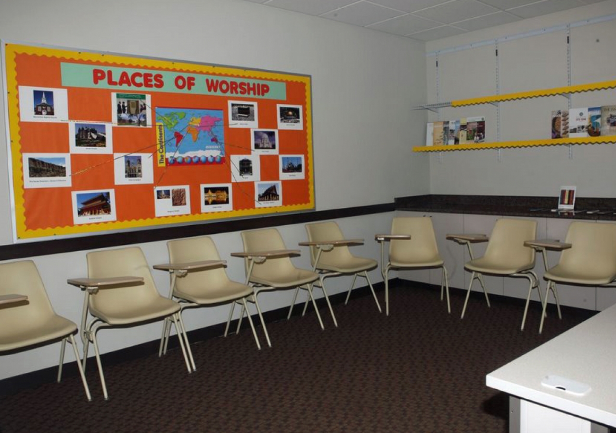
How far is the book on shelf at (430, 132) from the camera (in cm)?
668.4
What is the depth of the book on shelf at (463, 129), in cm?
642.2
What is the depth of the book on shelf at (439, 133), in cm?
660.2
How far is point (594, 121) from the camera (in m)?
5.35
